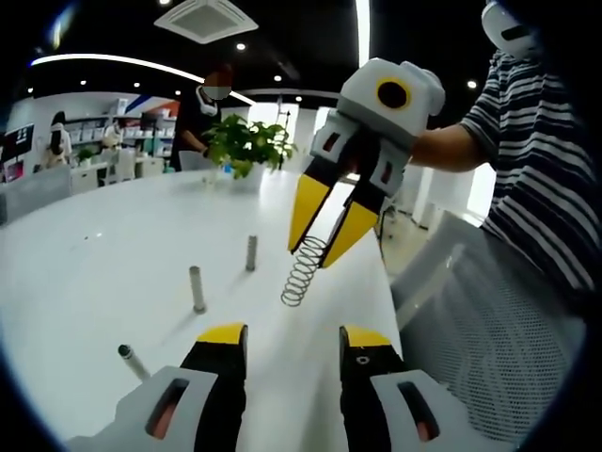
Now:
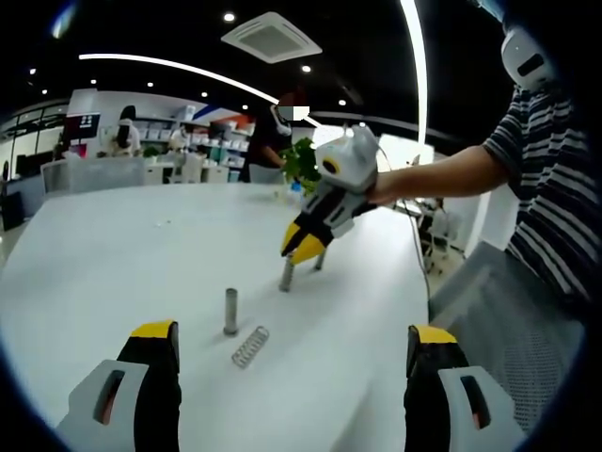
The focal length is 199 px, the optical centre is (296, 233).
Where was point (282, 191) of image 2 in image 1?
[211, 176]
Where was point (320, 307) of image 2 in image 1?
[256, 326]
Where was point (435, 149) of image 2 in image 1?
hidden
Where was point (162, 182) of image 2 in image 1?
[97, 185]
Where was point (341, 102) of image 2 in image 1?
[277, 77]
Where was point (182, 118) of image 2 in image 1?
[115, 112]
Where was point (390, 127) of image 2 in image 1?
[328, 100]
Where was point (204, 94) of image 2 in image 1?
[137, 84]
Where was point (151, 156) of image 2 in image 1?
[85, 159]
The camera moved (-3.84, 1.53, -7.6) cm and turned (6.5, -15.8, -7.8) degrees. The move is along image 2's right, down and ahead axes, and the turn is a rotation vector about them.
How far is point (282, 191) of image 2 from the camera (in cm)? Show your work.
In image 1: (211, 176)
Lens distortion: too large to triangulate
Estimated depth ≈ 92.5 cm
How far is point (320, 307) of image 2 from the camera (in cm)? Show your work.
In image 1: (256, 326)
Lens distortion: too large to triangulate
Estimated depth ≈ 26.7 cm
